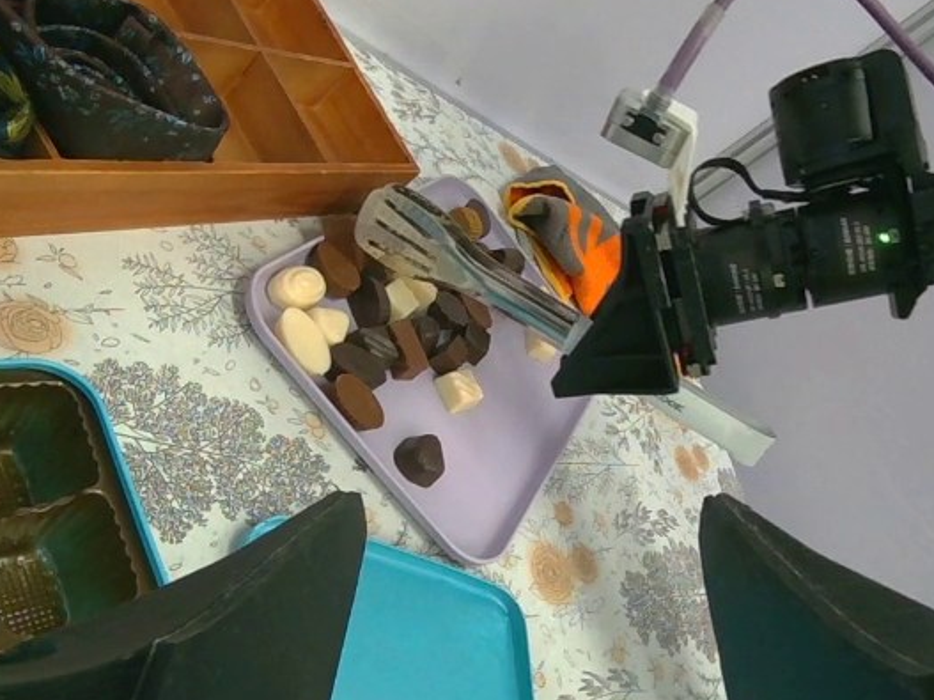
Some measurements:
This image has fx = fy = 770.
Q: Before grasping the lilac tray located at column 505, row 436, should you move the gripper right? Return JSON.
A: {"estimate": false}
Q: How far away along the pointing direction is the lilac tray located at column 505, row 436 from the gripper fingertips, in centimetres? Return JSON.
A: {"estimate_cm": 25.5}
